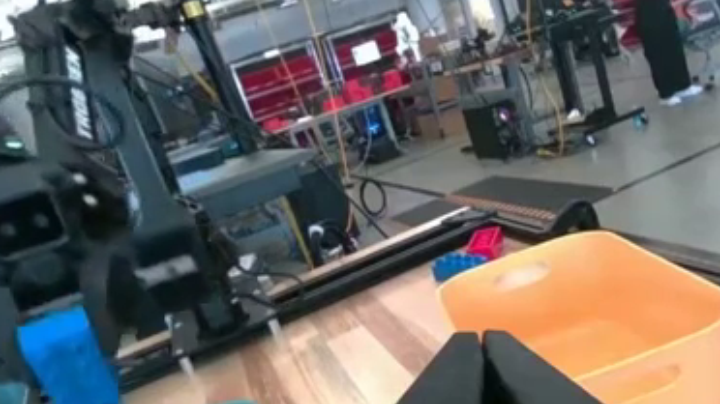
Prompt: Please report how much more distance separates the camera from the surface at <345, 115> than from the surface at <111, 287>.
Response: Around 4803 mm deeper.

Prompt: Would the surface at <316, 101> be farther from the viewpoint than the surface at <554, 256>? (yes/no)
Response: yes

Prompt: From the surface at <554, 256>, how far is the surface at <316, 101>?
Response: I'd say 4691 mm.

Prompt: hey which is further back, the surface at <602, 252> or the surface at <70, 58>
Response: The surface at <70, 58>, by depth.

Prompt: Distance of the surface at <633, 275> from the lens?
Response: It's about 429 mm away.

